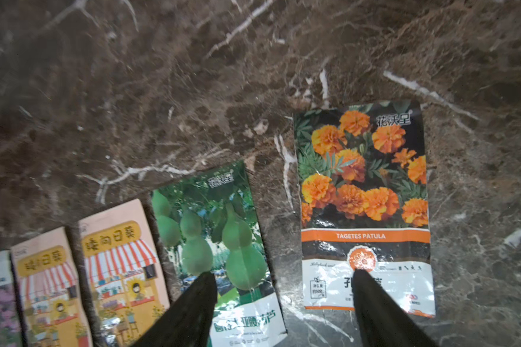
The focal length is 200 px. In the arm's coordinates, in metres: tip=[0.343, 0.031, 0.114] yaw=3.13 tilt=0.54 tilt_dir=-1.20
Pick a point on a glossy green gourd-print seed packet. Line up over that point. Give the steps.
Glossy green gourd-print seed packet: pixel (204, 208)
Where the gripper would land: (306, 229)
Offset right in the picture ≈ -0.109 m
Offset up in the picture ≈ 0.015 m
Picture right, in the arm's axes = (cos(yaw), sin(yaw)) = (cos(3.13), sin(3.13)) = (-1.000, 0.012)
Picture up, in the arm's axes = (-sin(yaw), cos(yaw)) = (-0.012, -1.000)
Move = offset right * picture right + offset up * picture up = -0.109 * (-1.000, 0.012) + 0.015 * (-0.012, -1.000) = (0.109, -0.016) m
New position = tip + move = (0.343, 0.031) + (0.109, -0.016) = (0.452, 0.015) m
Distance to move = sqrt(0.109^2 + (-0.016)^2) = 0.110 m
Lined up before moving (within 0.02 m)? 0.110 >= 0.02, so no
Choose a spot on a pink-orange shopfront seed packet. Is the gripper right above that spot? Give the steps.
Pink-orange shopfront seed packet: pixel (125, 276)
Where the gripper would land: (306, 229)
Offset right in the picture ≈ -0.214 m
Offset up in the picture ≈ -0.064 m
Picture right, in the arm's axes = (cos(yaw), sin(yaw)) = (cos(3.13), sin(3.13)) = (-1.000, 0.012)
Picture up, in the arm's axes = (-sin(yaw), cos(yaw)) = (-0.012, -1.000)
Move = offset right * picture right + offset up * picture up = -0.214 * (-1.000, 0.012) + (-0.064) * (-0.012, -1.000) = (0.215, 0.061) m
New position = tip + move = (0.343, 0.031) + (0.215, 0.061) = (0.558, 0.092) m
Distance to move = sqrt(0.215^2 + 0.061^2) = 0.223 m
Lined up (within 0.02 m)? 0.223 >= 0.02, so no
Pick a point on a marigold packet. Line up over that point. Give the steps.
Marigold packet: pixel (360, 145)
Where the gripper would land: (306, 229)
Offset right in the picture ≈ 0.048 m
Offset up in the picture ≈ 0.074 m
Picture right, in the arm's axes = (cos(yaw), sin(yaw)) = (cos(3.13), sin(3.13)) = (-1.000, 0.012)
Picture up, in the arm's axes = (-sin(yaw), cos(yaw)) = (-0.012, -1.000)
Move = offset right * picture right + offset up * picture up = 0.048 * (-1.000, 0.012) + 0.074 * (-0.012, -1.000) = (-0.049, -0.073) m
New position = tip + move = (0.343, 0.031) + (-0.049, -0.073) = (0.294, -0.042) m
Distance to move = sqrt((-0.049)^2 + (-0.073)^2) = 0.088 m
Lined up before moving (within 0.02 m)? 0.088 >= 0.02, so no
